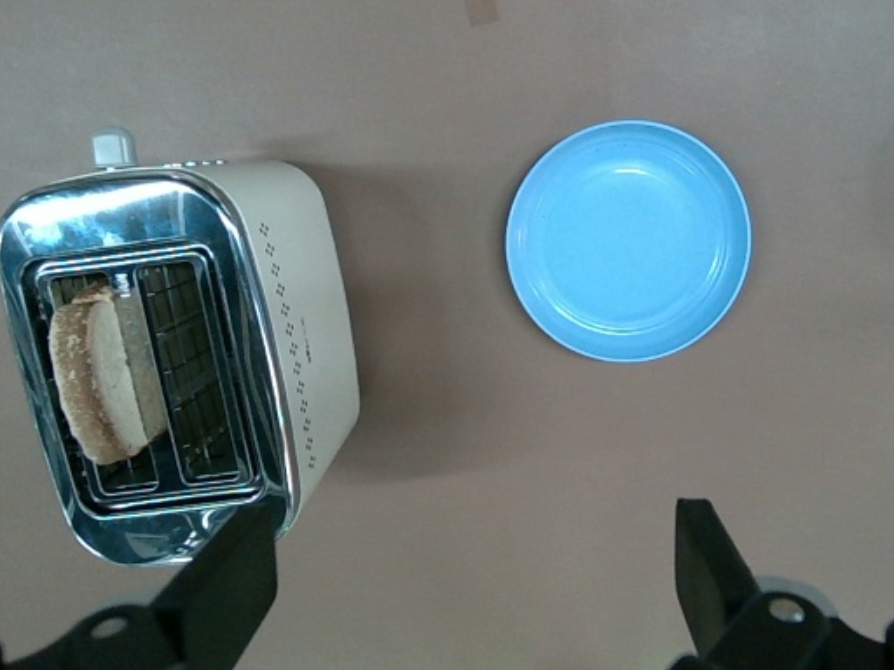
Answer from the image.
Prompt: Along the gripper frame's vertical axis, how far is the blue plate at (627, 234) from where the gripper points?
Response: Up 4.7 centimetres.

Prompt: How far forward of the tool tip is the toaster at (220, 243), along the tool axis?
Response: 23.2 centimetres.

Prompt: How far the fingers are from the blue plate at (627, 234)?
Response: 42.0 centimetres.

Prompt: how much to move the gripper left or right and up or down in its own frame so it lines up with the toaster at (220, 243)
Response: Left 16.5 centimetres and up 5.1 centimetres.

